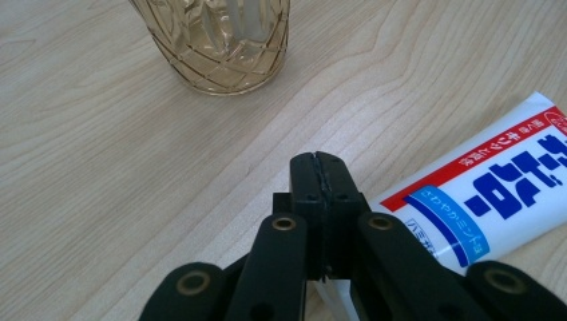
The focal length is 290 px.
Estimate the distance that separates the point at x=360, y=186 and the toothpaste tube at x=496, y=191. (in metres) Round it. 0.06 metres.
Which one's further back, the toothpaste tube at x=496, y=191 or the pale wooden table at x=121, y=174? The pale wooden table.
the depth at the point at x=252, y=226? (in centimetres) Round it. 14 centimetres.
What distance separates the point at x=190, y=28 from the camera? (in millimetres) 125 millimetres.
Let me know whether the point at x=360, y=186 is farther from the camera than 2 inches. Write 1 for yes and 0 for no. 1
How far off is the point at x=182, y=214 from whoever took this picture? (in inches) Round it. 6 inches.
